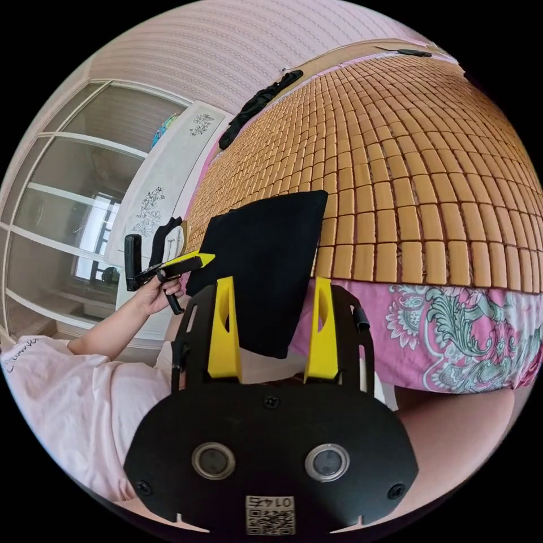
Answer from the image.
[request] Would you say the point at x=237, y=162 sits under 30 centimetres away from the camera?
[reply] No
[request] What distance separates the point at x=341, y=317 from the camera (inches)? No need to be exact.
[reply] 3 inches
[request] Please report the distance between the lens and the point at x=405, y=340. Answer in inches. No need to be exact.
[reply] 4 inches
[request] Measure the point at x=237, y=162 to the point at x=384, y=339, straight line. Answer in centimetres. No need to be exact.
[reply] 59 centimetres
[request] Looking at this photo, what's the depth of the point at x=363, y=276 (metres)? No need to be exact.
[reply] 0.13 metres
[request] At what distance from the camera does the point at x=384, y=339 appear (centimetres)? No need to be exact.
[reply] 11 centimetres
